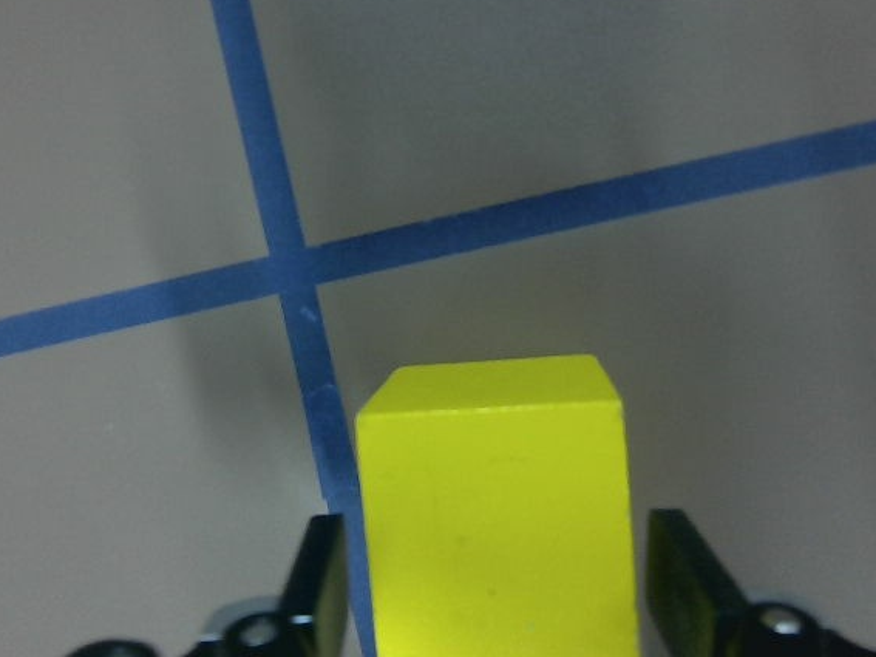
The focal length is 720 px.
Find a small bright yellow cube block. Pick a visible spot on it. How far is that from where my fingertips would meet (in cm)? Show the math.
Where the fingertips would meet: pixel (495, 546), depth ≈ 16.0 cm
Small bright yellow cube block: pixel (495, 459), depth ≈ 13.2 cm
Forward = object depth − fingertip depth = 13.2 − 16.0 = -2.8 cm
Right of the fingertips ≈ -0.2 cm
Down from the fingertips ≈ -2.6 cm
Straight-line distance = √(forward² + right² + down²) = √((-2.8)² + (-0.2)² + (-2.6)²) = 3.8 cm
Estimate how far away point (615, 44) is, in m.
0.17
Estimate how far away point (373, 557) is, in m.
0.14
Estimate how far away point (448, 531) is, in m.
0.13
